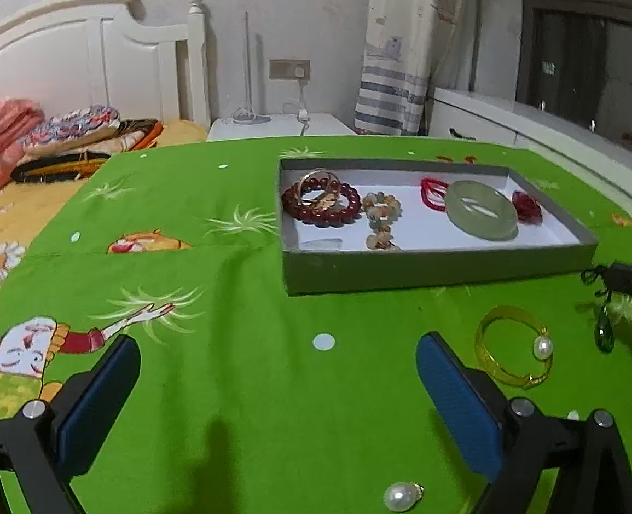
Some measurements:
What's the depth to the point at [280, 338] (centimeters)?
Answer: 18.6 cm
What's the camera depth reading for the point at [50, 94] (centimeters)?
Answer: 100.7 cm
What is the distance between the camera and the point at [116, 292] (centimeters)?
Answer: 20.3 cm
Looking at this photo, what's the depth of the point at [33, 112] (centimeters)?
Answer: 96.8 cm
